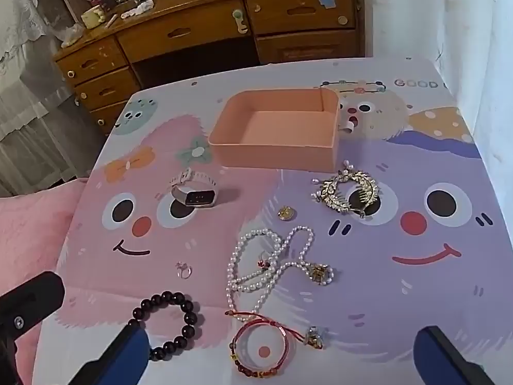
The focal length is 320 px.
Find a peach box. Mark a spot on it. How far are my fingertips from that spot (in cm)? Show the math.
Where the fingertips would meet: at (284, 322), depth: about 12.9 cm
Peach box: at (261, 128), depth: about 47.7 cm
Ahead = object depth - fingertip depth = 47.7 - 12.9 = 34.8 cm
Right of the fingertips: about -3.3 cm
Down from the fingertips: about -20.6 cm
Distance = sqrt(ahead^2 + right^2 + down^2) = sqrt(34.8^2 + (-3.3)^2 + (-20.6)^2) = 40.6 cm
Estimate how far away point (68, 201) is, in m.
0.684
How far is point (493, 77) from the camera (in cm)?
28.6
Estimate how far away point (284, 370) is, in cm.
30.1
